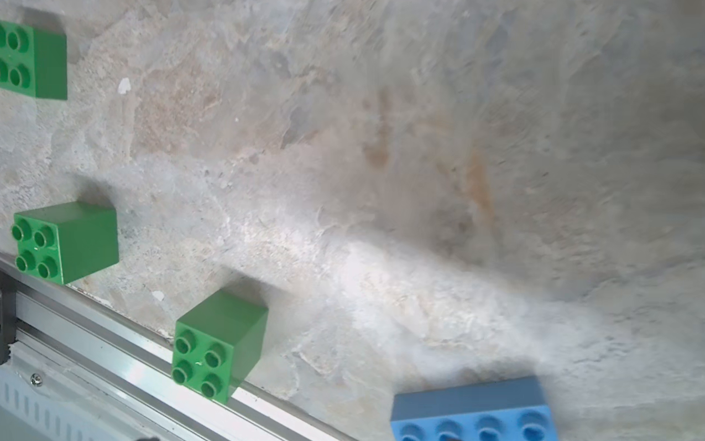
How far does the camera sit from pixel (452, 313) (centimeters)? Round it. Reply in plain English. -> The depth at pixel (452, 313) is 18 cm.
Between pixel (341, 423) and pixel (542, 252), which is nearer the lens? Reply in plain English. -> Comparing how far pixel (542, 252) and pixel (341, 423) are from the camera, the nearer is pixel (542, 252).
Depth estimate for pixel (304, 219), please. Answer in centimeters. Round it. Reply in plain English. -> From the viewpoint of this photo, pixel (304, 219) is 18 cm away.
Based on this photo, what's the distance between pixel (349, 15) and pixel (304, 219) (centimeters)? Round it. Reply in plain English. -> The vector from pixel (349, 15) to pixel (304, 219) has a length of 8 cm.
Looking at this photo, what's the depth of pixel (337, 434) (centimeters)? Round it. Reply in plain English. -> Along the camera's viewing axis, pixel (337, 434) is 21 cm out.
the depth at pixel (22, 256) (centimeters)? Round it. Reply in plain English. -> The distance between the camera and pixel (22, 256) comes out to 18 cm.
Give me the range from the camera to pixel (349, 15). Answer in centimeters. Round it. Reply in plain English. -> The estimated depth of pixel (349, 15) from the camera is 16 cm.
